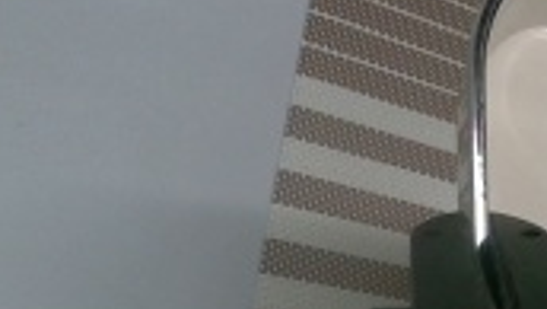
[request] please estimate depth for point (144, 151)
A) 21 cm
B) 7 cm
C) 12 cm
D) 38 cm
[reply] A
[request] Between point (421, 74) and point (211, 176), which is further from where the shot was taken?
A) point (421, 74)
B) point (211, 176)
[reply] A
[request] What is the depth value of point (173, 132)?
A) 37 cm
B) 63 cm
C) 108 cm
D) 22 cm
[reply] D
[request] please estimate depth for point (189, 246)
A) 21 cm
B) 15 cm
[reply] A
[request] Could you tell me how far apart point (240, 301) and point (211, 176) really are?
A) 2 cm
B) 4 cm
[reply] B
